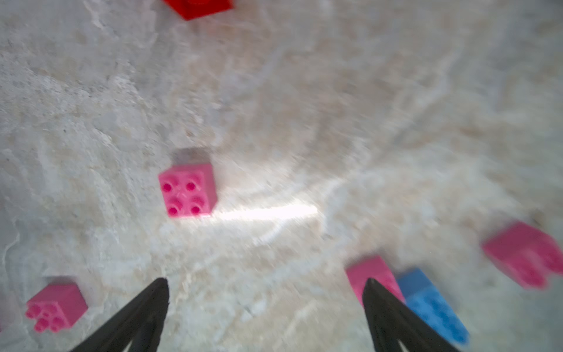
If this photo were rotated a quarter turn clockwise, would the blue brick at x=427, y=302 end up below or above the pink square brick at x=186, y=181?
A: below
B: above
A
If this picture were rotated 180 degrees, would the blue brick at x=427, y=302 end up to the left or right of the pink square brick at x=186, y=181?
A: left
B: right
A
